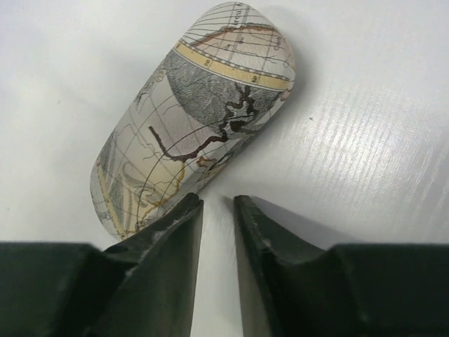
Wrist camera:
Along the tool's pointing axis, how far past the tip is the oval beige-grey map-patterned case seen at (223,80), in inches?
1.1
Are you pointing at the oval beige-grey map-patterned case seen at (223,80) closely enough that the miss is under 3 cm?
no
